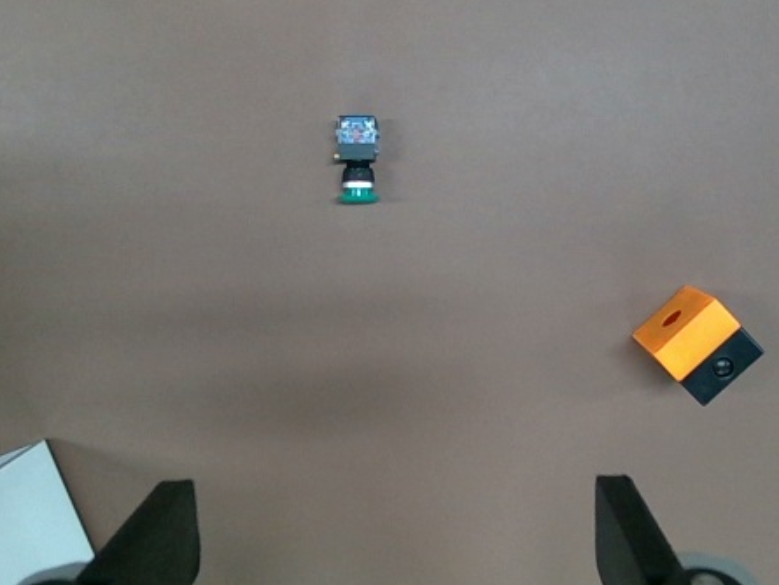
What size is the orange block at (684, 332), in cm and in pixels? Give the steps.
Actual span ≈ 7.0 cm
Edges: (657, 358), (717, 302)
Apparent span = √((717 − 657)² + (358 − 302)²) = 82 px
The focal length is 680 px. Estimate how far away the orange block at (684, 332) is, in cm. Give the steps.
Distance from the camera = focal length × actual span / apparent span = 680 × 7.0 / 82 = 58.0 cm
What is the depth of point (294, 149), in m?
0.64
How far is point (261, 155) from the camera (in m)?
0.64
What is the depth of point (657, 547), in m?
0.12
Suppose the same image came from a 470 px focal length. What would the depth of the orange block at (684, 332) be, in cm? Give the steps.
Distance from the camera = focal length × actual span / apparent span = 470 × 7.0 / 82 = 40.1 cm
